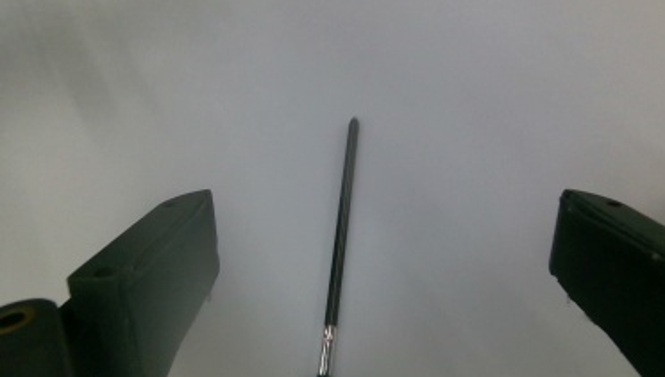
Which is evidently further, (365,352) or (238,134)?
(238,134)

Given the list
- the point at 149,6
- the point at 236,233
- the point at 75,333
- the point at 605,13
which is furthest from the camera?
the point at 149,6

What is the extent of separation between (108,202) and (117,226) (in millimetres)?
17

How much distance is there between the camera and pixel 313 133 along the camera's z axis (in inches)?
8.96

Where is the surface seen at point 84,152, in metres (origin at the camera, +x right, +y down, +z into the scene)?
(-0.153, -0.022, 0.246)

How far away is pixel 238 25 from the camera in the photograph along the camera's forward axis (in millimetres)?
275

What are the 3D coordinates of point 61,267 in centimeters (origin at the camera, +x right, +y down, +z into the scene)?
(-14.6, 4.2, 21.5)

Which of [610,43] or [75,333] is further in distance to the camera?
[610,43]

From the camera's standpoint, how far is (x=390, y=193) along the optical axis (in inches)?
8.03

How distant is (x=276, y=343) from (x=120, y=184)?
0.436 ft

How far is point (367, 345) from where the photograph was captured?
17.5cm

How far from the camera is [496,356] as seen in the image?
16.5cm

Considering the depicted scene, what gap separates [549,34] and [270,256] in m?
0.21

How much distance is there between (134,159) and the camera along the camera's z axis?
0.24 meters

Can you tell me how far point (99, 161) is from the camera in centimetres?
24.1

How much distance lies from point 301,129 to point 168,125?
8.5 centimetres

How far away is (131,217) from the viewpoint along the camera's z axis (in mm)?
222
